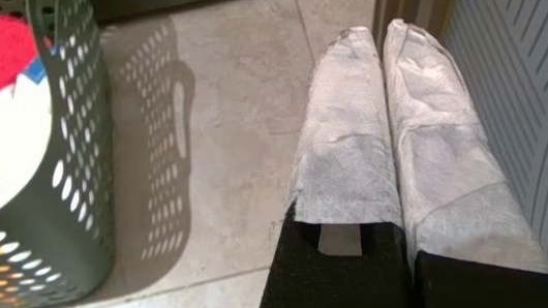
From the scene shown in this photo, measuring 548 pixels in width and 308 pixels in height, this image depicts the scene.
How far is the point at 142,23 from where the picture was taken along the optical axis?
0.920 meters

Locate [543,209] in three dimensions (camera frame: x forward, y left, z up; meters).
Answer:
(0.392, -0.159, -0.033)

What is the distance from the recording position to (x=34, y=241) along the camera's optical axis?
1.839ft

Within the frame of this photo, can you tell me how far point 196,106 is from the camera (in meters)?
0.860

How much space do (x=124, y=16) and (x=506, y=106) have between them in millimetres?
615

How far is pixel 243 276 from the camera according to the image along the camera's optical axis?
0.764 meters

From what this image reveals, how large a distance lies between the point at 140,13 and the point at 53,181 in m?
0.423

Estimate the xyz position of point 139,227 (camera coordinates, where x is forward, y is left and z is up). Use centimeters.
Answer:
(79.6, 15.3, -8.2)

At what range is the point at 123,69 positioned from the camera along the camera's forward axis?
89.0cm

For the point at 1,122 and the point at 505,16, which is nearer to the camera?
the point at 505,16

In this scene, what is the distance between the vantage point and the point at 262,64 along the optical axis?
88.4 centimetres

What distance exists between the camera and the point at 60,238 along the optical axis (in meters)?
0.592

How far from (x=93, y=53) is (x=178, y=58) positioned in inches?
7.35

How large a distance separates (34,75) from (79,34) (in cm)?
10.8

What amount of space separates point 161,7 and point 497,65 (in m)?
0.593

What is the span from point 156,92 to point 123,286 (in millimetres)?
247

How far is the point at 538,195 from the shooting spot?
1.292 ft

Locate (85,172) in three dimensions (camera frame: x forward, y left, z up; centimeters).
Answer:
(63.6, 17.3, -1.4)

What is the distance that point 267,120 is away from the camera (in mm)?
850
